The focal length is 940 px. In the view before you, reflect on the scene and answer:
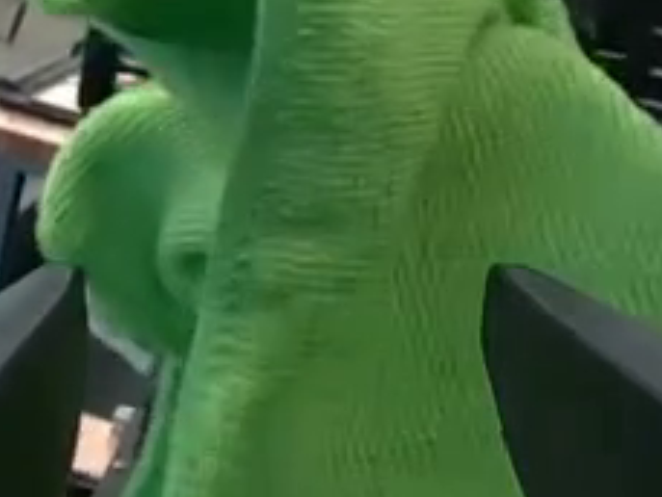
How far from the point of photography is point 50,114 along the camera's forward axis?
5.904 ft

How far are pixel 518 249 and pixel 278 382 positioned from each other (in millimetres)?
44

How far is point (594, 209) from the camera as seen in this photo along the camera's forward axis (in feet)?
0.520

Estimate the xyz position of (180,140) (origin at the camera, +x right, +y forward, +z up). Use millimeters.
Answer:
(-28, 170, 20)

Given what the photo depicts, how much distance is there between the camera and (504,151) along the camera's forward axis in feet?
0.513

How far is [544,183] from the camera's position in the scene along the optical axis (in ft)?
0.517

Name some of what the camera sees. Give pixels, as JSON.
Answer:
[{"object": "green towel", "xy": [437, 287]}]

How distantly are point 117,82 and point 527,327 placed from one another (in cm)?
18.4

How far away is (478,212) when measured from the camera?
154 mm

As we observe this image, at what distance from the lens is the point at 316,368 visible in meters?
0.147

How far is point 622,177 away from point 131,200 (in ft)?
0.284

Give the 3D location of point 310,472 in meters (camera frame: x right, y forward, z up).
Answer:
(-0.004, 0.149, -0.034)

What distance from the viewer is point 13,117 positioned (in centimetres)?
170.7

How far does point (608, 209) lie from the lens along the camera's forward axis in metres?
0.159

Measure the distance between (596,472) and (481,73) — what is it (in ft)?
0.280
